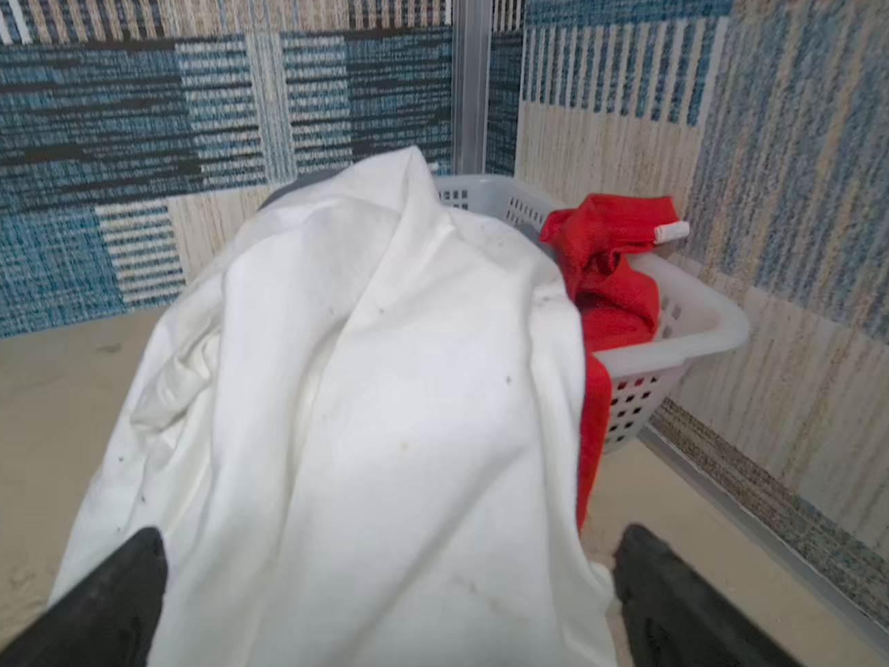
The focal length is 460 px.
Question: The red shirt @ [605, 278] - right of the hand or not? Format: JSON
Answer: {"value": true}

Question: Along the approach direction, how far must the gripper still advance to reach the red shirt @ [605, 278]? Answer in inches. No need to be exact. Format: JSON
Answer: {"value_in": 8}

